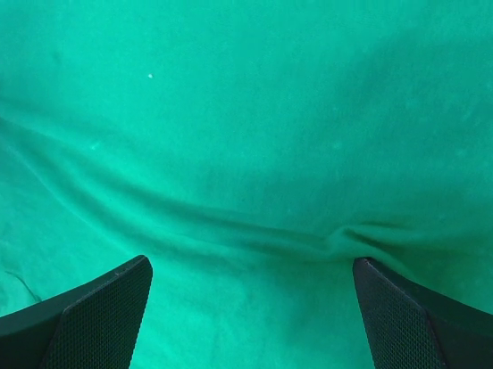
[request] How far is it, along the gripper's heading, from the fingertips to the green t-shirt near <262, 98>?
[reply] about 64 millimeters
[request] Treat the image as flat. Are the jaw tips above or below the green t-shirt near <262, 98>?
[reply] below
